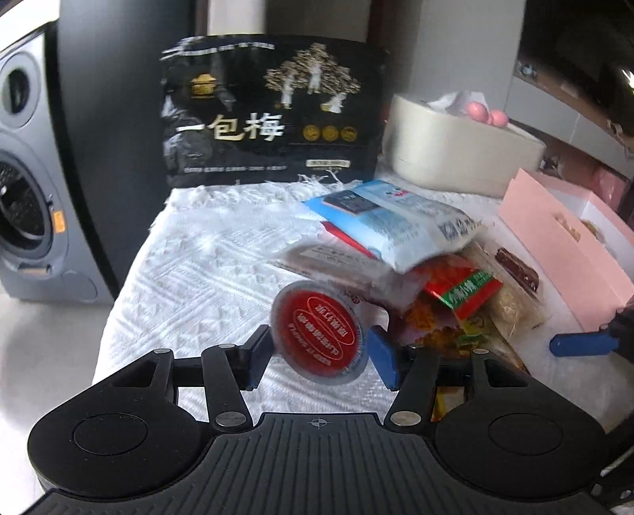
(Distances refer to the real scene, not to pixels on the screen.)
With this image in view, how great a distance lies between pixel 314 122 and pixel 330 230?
0.126 m

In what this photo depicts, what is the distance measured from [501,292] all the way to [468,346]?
0.197ft

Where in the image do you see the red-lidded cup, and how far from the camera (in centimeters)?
(317, 331), 13.1 centimeters

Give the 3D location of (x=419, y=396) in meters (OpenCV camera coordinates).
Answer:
(0.027, 0.036, 0.070)

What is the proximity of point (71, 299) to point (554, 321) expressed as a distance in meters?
1.108

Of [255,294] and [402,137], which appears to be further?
[402,137]

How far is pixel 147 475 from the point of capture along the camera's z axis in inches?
1.53

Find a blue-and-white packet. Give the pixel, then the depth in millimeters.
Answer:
(390,222), 205 millimeters

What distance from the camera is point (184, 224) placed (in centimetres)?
23.6

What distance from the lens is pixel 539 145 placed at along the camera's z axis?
29.3 cm

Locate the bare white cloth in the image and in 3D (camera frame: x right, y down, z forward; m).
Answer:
[198, 285], at (-0.079, 0.016, 0.186)

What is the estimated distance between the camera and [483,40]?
2.380 feet

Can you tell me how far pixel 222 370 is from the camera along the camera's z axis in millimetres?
82

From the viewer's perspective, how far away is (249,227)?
9.39 inches

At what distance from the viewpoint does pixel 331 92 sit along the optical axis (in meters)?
0.270

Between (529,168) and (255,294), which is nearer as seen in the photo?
(255,294)

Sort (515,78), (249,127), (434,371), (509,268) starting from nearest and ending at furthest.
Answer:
(434,371) → (509,268) → (249,127) → (515,78)

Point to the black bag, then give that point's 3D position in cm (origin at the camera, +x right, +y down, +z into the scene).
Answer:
(274, 111), at (-4.3, -15.1, 26.8)

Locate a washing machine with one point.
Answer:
(24, 198)

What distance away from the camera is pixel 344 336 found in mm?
131

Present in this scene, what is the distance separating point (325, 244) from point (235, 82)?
186mm

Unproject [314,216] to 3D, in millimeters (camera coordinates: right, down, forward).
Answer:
(-3, -40, 259)
